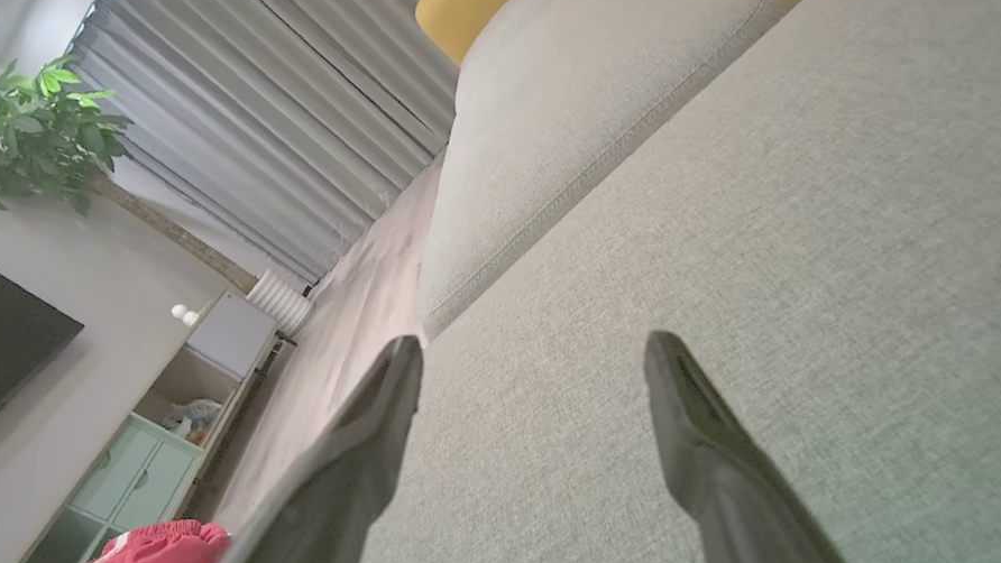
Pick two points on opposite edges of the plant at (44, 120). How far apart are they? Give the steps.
Physical span ≈ 70.2 cm
Edges: (40, 199), (47, 63)
Span in pixels = sqrt((47 - 40)^2 + (199 - 63)^2) = 136 px
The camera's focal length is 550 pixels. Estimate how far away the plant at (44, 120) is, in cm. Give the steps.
Distance = focal length * physical span / span in pixels = 550 * 70.2 / 136 = 283.9 cm
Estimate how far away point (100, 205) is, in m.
3.146
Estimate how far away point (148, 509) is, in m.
2.008
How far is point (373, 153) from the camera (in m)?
3.708
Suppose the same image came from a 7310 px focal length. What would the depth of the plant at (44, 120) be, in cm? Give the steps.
Distance = focal length * physical span / span in pixels = 7310 * 70.2 / 136 = 3773.2 cm
